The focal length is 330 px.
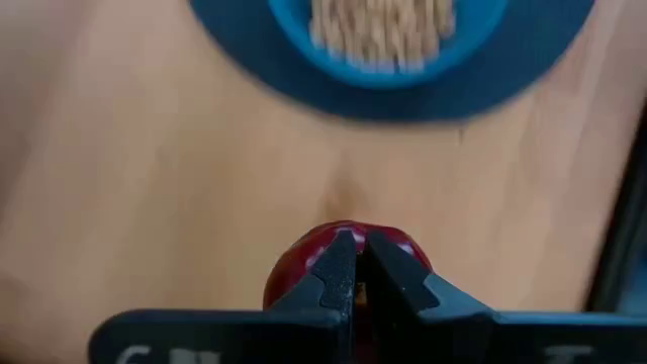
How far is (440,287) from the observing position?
0.067m

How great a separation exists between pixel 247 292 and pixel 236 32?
213 millimetres

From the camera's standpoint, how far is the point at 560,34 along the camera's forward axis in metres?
0.290

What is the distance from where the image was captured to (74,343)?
249 mm

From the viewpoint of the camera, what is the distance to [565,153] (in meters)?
0.287

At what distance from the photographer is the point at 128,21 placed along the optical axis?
0.267 meters

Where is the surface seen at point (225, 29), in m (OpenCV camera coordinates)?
(-0.083, -0.129, 0.269)

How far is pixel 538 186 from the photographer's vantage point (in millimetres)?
283

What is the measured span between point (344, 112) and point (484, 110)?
0.401ft

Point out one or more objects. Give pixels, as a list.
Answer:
- red fruit [304,257]

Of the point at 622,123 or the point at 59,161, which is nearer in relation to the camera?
the point at 59,161

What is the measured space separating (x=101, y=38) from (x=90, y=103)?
54 mm

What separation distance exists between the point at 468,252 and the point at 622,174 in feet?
0.523

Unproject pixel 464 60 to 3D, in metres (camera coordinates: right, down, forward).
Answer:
(0.117, -0.106, 0.277)

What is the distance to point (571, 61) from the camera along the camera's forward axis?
0.292m

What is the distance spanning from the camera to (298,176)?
269 millimetres
